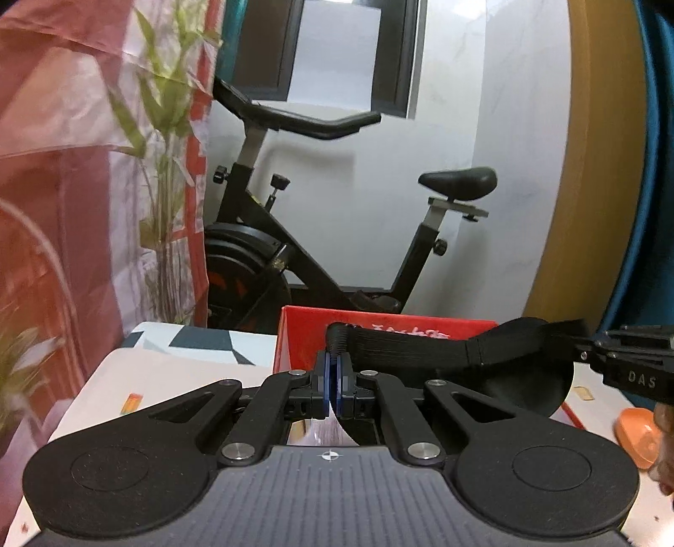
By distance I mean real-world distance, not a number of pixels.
Going straight from the spot at pixel x=538, y=219 to the spot at pixel x=448, y=293 covers 602 mm.
Comparing the spot at pixel x=242, y=158 with the spot at pixel x=113, y=377, the object at greater depth is the spot at pixel x=242, y=158.
The nearer to the camera, of the spot at pixel x=538, y=219 and the spot at pixel x=301, y=187, is the spot at pixel x=538, y=219.
Straight-line distance, the spot at pixel x=301, y=187 to the spot at pixel x=334, y=264: 330 mm.
The z-distance from the camera to the spot at pixel x=448, y=293 is 1273 mm.
The distance from the spot at pixel x=113, y=377 to the spot at pixel x=242, y=158 is 670 mm.
In this image, the depth of the spot at pixel x=375, y=271 is roughly 1256 mm.
